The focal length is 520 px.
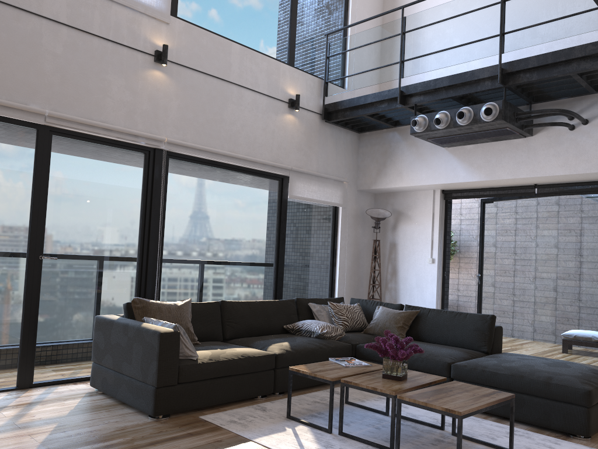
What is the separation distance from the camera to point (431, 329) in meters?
5.01

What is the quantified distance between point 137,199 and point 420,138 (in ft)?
9.84

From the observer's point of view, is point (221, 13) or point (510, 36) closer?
point (510, 36)

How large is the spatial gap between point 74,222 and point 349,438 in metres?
2.77

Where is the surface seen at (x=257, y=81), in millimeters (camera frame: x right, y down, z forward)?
(-444, -1625, 5583)

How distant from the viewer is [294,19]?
19.8 ft

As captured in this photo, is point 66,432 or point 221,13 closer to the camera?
point 66,432

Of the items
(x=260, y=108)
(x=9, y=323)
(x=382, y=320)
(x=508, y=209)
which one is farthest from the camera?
(x=508, y=209)

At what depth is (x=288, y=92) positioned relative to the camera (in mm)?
5915

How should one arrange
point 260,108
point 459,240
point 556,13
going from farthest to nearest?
point 459,240 → point 260,108 → point 556,13

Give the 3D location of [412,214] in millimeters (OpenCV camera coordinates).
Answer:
(1450, -233, 6645)

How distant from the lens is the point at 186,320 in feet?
13.6

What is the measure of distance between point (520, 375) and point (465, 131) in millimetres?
2504

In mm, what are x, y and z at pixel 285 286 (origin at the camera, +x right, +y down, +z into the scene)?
(-152, 628, 5996)

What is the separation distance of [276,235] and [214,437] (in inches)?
119

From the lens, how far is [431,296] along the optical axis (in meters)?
6.36

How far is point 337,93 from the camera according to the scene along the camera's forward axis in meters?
6.16

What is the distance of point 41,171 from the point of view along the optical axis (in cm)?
406

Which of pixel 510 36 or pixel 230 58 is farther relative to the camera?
pixel 230 58

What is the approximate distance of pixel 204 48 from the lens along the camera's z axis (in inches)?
201

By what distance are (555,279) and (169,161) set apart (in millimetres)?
4430

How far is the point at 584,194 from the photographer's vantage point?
5.30 m

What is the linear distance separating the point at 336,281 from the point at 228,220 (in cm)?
182
